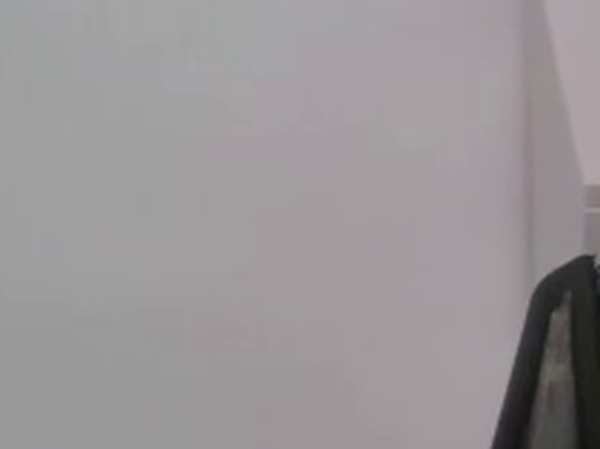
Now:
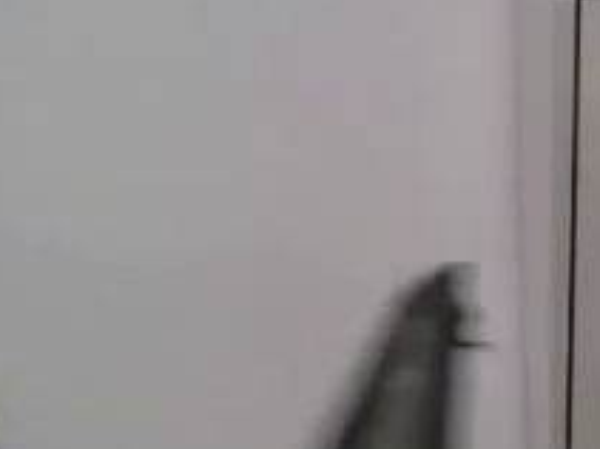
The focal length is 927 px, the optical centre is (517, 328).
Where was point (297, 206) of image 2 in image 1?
[291, 320]
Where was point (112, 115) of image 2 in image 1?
[90, 232]
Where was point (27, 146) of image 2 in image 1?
out of view
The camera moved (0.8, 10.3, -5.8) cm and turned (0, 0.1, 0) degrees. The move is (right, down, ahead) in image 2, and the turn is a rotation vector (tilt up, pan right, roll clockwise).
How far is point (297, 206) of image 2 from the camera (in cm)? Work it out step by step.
Match in image 1: (291, 320)
Lens distortion: small
With the camera's turn undone = (291, 320) rotated by (0, -0.1, 0) degrees = (289, 320)
Disparity in y = 320 − 206 = 114 px
Pixels from centre = 320 − 328 = -8 px
Depth = (focal length × move down − pixels from centre × move ahead) / disparity = (927 × 10.3 − (-8) × (-5.8)) / 114 = (9548.1 − 46.4) / 114 = 9501.7 / 114 = 83.3 cm
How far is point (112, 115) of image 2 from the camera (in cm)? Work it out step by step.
Match in image 1: (90, 232)
Lens distortion: small
With the camera's turn undone = (90, 232) rotated by (0, -0.1, 0) degrees = (88, 232)
Disparity in y = 232 − 115 = 117 px
Pixels from centre = 232 − 328 = -96 px
Depth = (focal length × move down − pixels from centre × move ahead) / disparity = (927 × 10.3 − (-96) × (-5.8)) / 117 = (9548.1 − 556.8) / 117 = 8991.3 / 117 = 76.8 cm
